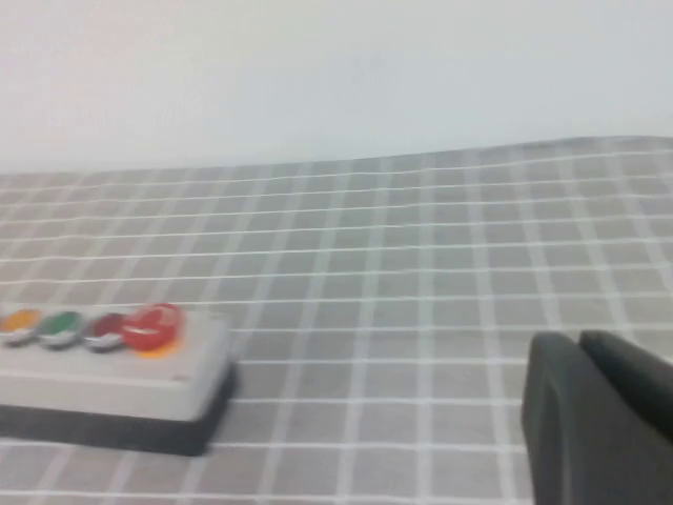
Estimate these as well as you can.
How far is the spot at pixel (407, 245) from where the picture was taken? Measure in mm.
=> 540 millimeters
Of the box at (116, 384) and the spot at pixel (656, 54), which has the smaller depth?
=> The box at (116, 384)
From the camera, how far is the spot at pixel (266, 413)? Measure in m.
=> 0.408 meters
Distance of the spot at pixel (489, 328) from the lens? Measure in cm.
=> 44.6 centimeters
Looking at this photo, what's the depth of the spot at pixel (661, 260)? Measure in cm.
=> 48.2 centimeters
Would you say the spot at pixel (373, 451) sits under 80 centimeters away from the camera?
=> Yes
